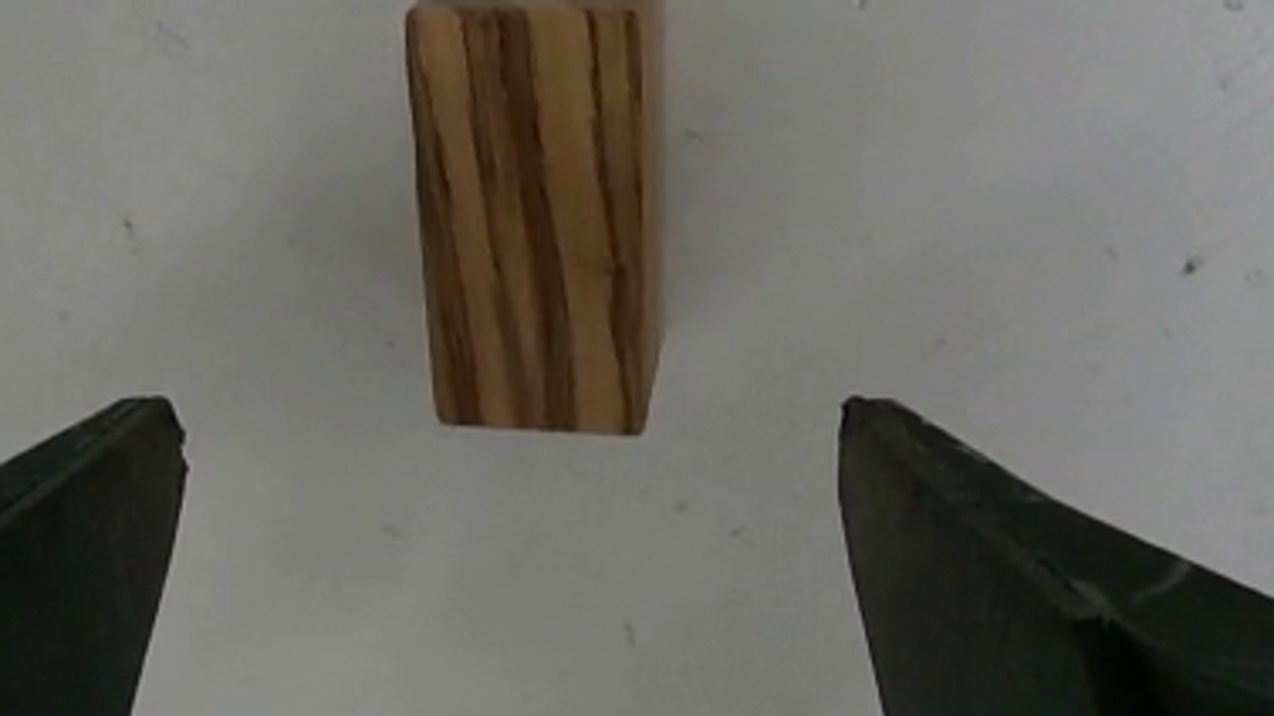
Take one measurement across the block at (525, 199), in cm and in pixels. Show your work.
Real size ≈ 3.0 cm
Edges: (420, 199), (657, 199)
Size in the image = 657 − 420 = 237 px
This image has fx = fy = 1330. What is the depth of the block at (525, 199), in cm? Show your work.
Distance from the camera = focal length × real size ÷ size in the image = 1330 × 3.0 ÷ 237 = 16.8 cm
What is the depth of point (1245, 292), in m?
0.187
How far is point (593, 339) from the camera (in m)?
0.175
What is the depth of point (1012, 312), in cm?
19.5
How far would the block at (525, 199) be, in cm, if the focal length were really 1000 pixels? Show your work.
Distance from the camera = focal length × real size ÷ size in the image = 1000 × 3.0 ÷ 237 = 12.7 cm
